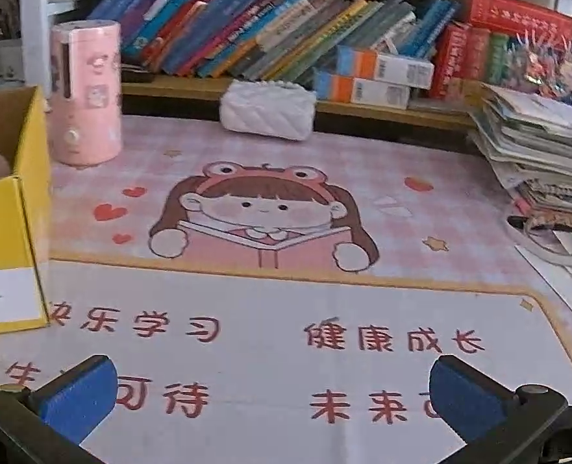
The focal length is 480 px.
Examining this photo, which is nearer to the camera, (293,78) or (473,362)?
(473,362)

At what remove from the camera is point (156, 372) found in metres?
0.29

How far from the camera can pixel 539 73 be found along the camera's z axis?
25.99 inches

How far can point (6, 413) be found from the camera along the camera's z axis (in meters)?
0.07

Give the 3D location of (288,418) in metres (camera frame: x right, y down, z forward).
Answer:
(0.002, 0.109, 0.269)

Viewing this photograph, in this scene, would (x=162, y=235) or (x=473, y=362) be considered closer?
(x=473, y=362)

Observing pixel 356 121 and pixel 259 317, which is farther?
pixel 356 121

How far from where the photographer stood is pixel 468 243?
1.529ft

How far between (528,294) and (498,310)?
0.05m

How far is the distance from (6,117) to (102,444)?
1.060 ft

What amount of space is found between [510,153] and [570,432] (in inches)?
19.66

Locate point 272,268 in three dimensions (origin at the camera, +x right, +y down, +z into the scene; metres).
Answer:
(-0.011, 0.030, 0.396)

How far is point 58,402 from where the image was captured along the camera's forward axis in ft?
0.30

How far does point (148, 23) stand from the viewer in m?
0.69

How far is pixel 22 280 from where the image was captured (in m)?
0.27

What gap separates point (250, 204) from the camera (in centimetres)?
48.4

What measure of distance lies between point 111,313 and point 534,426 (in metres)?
0.30

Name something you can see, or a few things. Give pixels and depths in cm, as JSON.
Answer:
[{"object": "printed mat", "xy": [289, 333], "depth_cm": 33.2}]
